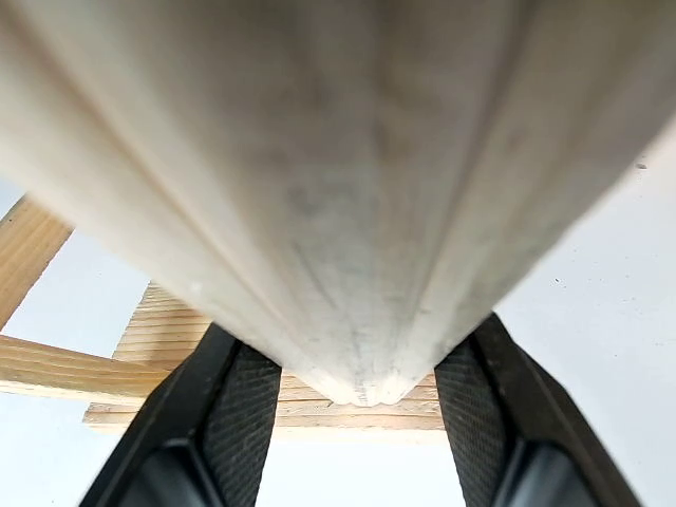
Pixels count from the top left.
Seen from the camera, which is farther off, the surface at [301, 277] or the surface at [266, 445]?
surface at [266, 445]
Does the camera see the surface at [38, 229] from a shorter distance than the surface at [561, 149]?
no
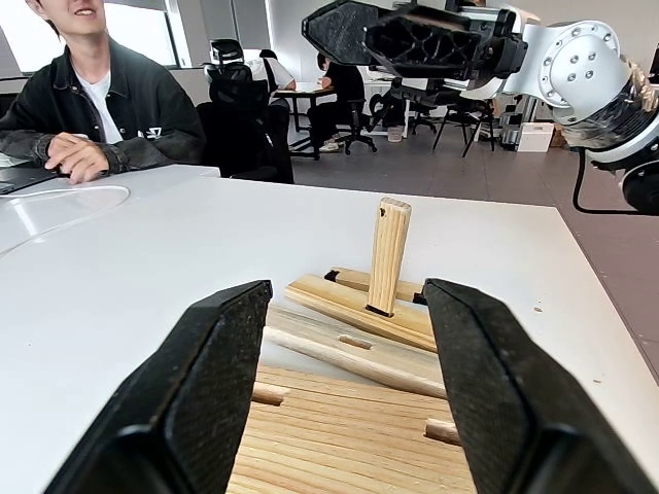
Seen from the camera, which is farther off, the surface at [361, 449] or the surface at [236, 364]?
surface at [361, 449]
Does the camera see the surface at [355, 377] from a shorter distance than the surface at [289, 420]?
no
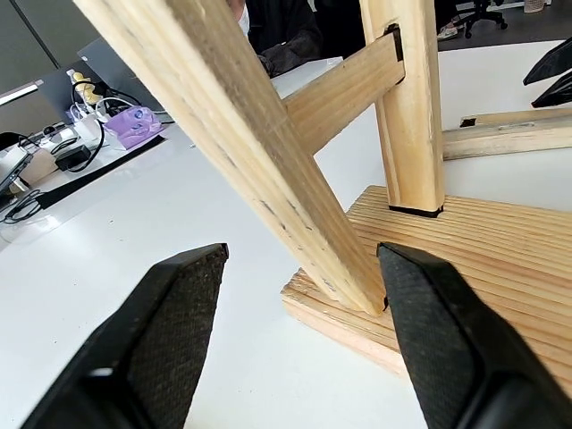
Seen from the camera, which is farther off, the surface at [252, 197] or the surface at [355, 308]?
surface at [355, 308]
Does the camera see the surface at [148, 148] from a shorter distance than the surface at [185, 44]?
no
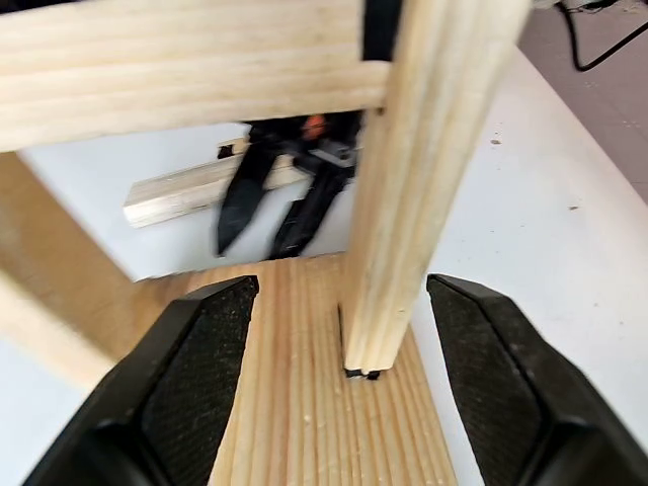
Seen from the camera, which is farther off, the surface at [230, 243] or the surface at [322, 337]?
surface at [230, 243]
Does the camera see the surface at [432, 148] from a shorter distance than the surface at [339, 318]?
yes
